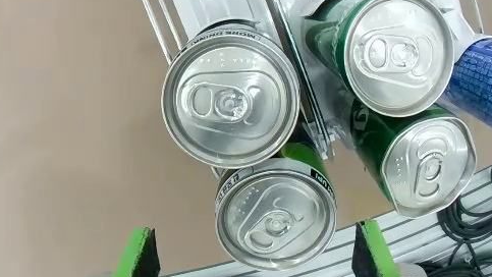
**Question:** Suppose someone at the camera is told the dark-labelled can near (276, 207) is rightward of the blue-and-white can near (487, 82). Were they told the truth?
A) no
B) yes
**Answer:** A

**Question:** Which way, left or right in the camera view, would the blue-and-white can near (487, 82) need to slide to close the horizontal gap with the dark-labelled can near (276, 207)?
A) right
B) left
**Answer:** B

